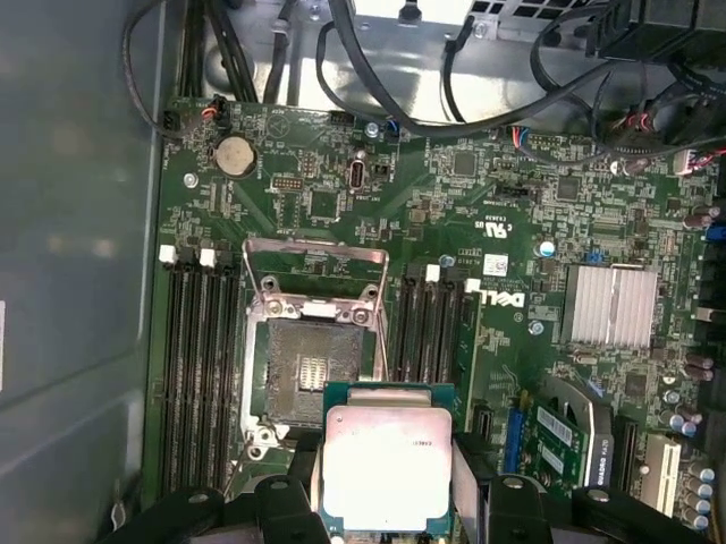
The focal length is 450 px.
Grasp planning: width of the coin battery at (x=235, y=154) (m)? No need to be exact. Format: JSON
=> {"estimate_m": 0.02}
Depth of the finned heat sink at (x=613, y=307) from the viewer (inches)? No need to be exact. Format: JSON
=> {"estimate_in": 9}
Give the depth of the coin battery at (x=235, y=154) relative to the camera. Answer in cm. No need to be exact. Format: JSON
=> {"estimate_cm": 24}
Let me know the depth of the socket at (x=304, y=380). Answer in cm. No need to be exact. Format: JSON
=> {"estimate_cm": 25}
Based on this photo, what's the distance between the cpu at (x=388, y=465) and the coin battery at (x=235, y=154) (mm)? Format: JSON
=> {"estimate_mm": 172}
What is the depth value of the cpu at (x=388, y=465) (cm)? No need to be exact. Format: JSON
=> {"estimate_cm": 15}
